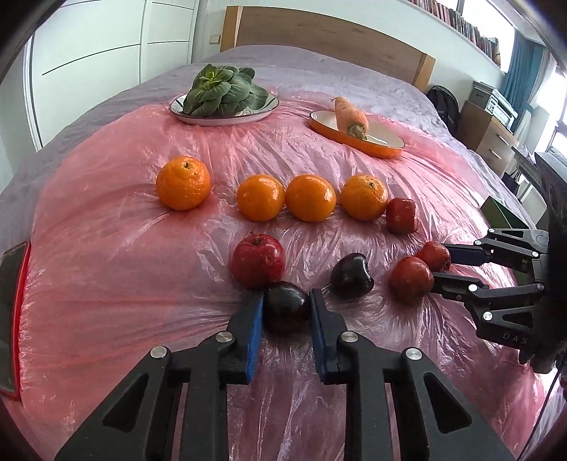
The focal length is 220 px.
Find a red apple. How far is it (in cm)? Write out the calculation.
Position in the image: (257, 259)
Edges: (229, 262), (285, 257)
Size in the image = sqrt((285 - 229)^2 + (262 - 257)^2) = 56 px
Real size: about 3.2 cm
Distance from the camera = focal length * real size / size in the image = 220 * 3.2 / 56 = 12.6 cm
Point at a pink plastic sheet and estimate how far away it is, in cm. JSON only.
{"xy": [106, 270], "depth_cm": 10.4}
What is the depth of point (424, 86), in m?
1.084
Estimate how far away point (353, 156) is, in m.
0.251
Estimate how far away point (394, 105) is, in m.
0.715
